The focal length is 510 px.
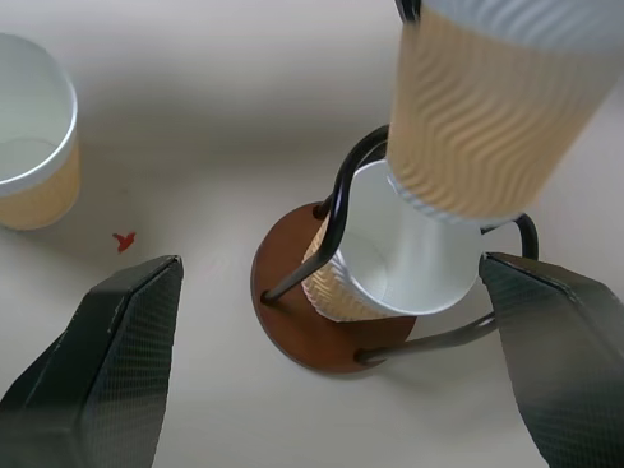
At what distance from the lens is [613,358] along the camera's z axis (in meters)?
0.067

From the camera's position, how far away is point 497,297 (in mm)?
101

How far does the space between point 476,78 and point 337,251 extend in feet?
0.350

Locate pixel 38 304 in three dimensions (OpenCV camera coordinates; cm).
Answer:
(-14.4, 3.7, 25.8)

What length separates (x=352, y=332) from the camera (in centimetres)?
29.7

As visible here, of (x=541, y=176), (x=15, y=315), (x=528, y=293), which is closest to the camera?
(x=528, y=293)

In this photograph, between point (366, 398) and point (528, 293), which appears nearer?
point (528, 293)

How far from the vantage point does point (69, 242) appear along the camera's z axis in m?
0.270

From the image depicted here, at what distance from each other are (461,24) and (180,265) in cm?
8.9

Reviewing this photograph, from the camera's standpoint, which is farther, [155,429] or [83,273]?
[83,273]

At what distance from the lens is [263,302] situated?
28.5 cm

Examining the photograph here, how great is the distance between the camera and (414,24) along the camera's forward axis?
138mm

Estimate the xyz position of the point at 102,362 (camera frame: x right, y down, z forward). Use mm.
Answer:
(-26, 16, 62)

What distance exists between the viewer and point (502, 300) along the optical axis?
0.325 ft

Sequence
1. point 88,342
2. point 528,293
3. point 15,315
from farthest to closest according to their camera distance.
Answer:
point 15,315 > point 528,293 > point 88,342

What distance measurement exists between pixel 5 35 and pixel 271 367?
20.8cm

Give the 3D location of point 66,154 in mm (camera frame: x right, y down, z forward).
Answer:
(-108, -35, 214)

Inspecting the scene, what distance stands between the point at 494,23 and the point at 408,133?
0.154 feet

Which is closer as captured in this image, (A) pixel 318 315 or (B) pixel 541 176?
(B) pixel 541 176

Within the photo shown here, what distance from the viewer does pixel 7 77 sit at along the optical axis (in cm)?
22.7

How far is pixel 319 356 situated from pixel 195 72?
0.643 feet

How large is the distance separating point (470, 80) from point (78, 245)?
0.736 feet

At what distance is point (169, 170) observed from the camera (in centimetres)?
29.9
